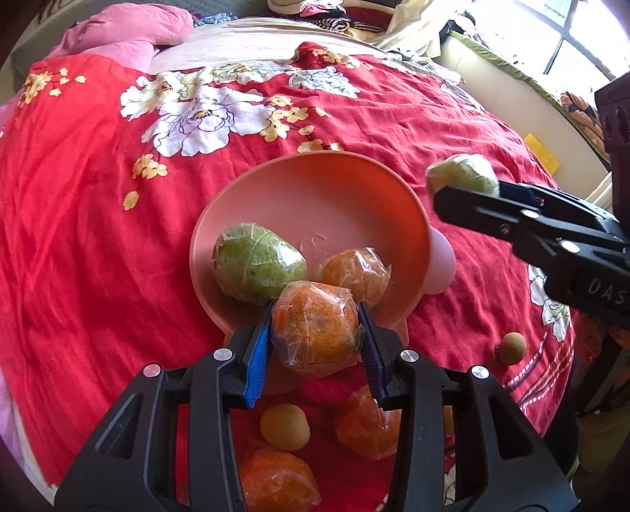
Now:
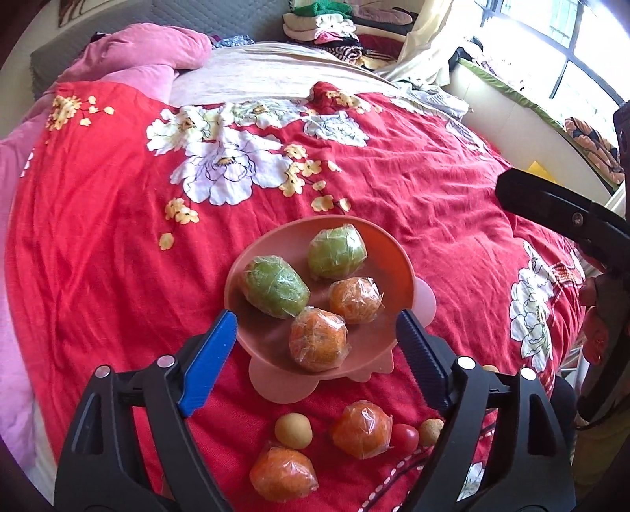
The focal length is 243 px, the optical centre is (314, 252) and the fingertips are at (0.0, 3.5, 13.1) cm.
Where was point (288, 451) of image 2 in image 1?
[279, 455]
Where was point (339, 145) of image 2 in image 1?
[327, 94]
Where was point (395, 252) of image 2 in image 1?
[403, 195]
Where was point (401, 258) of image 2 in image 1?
[412, 203]
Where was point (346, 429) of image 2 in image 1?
[354, 422]
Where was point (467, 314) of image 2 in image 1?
[487, 272]
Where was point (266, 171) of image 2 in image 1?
[246, 120]
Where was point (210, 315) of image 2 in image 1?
[173, 279]
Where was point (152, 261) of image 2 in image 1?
[114, 222]
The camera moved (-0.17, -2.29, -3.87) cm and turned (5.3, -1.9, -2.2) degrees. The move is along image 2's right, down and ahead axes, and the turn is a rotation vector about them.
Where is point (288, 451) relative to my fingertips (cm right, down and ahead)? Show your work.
Match in image 1: (279, 455)
Lens distortion: too large to triangulate
Depth ~ 11.5 cm
Right of the camera ~ -1.7 cm
Down from the camera ~ 12.6 cm
From the fingertips = (right, down, depth) - fingertips = (-1.7, 12.6, 11.5) - (0.0, 3.5, 13.1) = (-1.7, 9.1, -1.6) cm
Would the fingertips close on that exact spot? no
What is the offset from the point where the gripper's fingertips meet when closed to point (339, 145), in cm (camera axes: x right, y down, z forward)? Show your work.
Match in image 1: (327, 94)
Lens distortion: too large to triangulate
Depth ~ 30.6 cm
Right of the camera ~ 3.3 cm
Down from the camera ~ -14.5 cm
From the fingertips = (right, down, depth) - fingertips = (3.3, -14.5, 30.6) - (0.0, 3.5, 13.1) = (3.3, -18.0, 17.5) cm
Would the fingertips close on that exact spot? no
